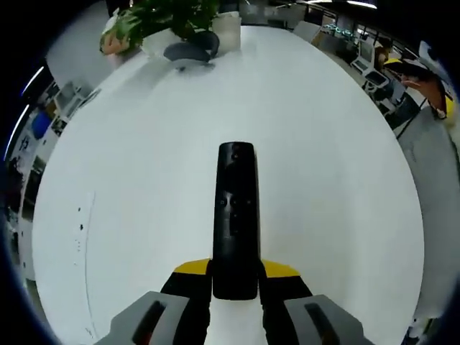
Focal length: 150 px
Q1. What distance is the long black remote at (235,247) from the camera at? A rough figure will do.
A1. 11cm.

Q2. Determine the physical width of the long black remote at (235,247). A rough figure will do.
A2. 4cm.

